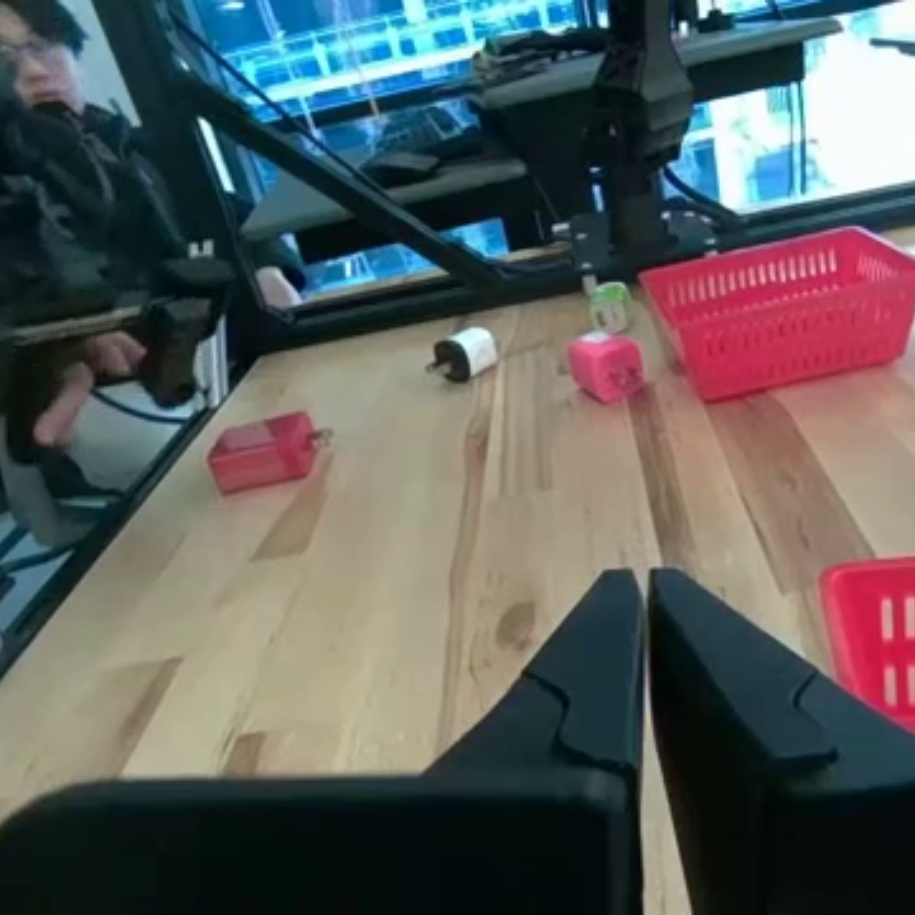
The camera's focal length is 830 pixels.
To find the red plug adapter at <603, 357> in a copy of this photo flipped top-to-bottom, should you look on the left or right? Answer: right
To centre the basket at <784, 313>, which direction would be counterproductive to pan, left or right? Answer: left
